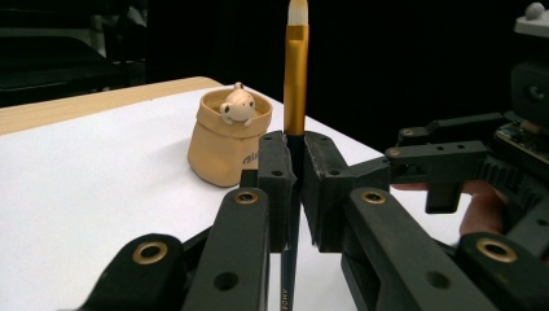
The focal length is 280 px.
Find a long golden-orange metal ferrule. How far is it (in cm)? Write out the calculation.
Position in the image: (295, 31)
Opposite edges: (292, 134), (298, 26)
Size in the image = sqrt((298 - 292)^2 + (134 - 26)^2) = 108 px
Actual size: about 3.3 cm
Depth = focal length * actual size / size in the image = 280 * 3.3 / 108 = 8.6 cm
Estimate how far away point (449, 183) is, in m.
0.166
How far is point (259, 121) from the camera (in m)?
0.267
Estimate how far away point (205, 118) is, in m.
0.257
